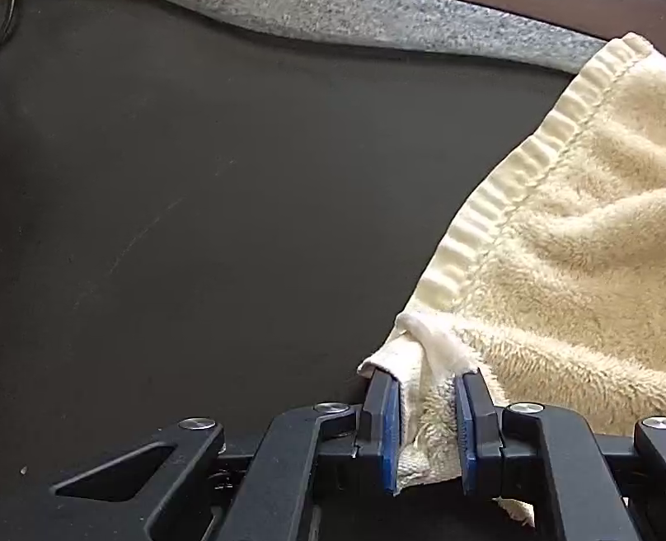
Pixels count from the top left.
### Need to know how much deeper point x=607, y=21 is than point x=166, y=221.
6.4 centimetres

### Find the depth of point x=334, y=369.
20.6 centimetres

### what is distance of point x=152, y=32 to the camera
26.4 centimetres

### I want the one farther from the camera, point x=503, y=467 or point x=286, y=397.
Point x=286, y=397

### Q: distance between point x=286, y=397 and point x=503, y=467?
11.5 centimetres

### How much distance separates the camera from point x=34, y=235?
21.8 centimetres

